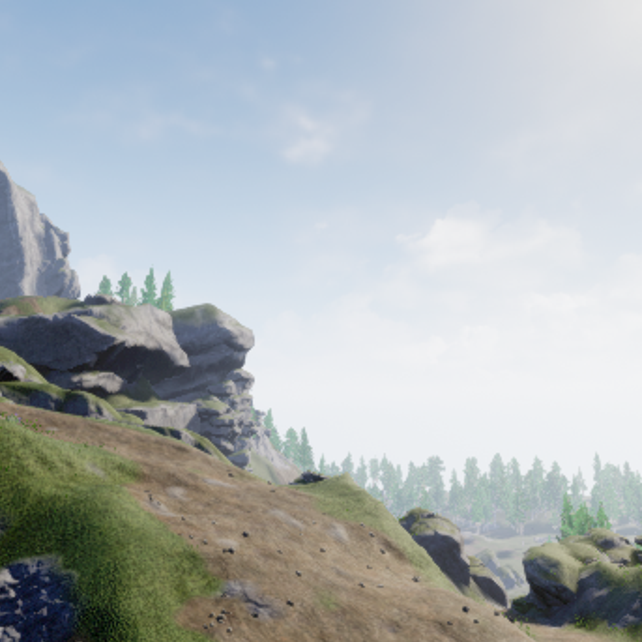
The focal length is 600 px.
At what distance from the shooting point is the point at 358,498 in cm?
3277

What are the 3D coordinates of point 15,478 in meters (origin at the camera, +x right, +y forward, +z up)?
(-12.89, 26.80, -6.42)

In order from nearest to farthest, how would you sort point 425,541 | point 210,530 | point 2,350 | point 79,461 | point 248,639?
point 248,639
point 210,530
point 79,461
point 425,541
point 2,350

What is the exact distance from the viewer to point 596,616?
3201cm

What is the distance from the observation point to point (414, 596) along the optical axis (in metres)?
22.2

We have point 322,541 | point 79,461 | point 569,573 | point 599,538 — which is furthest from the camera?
point 599,538

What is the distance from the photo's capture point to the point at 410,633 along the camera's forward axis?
19787 mm

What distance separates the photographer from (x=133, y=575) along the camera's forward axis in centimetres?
2121

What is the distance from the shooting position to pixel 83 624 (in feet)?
63.6

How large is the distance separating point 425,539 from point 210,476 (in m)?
25.0

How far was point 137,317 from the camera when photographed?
7821cm

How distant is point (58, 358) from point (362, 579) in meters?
53.3

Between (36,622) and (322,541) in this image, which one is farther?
(322,541)

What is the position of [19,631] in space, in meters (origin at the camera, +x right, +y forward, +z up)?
(-8.94, 19.46, -9.03)

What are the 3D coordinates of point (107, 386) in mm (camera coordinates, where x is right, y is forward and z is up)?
(-24904, 72312, -7139)

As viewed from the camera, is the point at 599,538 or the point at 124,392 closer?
the point at 599,538

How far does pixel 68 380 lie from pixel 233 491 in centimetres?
4140

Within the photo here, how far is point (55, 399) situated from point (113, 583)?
32.5 meters

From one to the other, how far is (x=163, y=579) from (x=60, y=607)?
311 cm

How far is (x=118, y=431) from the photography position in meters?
39.4

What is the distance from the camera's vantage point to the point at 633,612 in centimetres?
3018

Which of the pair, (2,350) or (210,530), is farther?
(2,350)

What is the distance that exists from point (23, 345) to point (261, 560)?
53.5 m
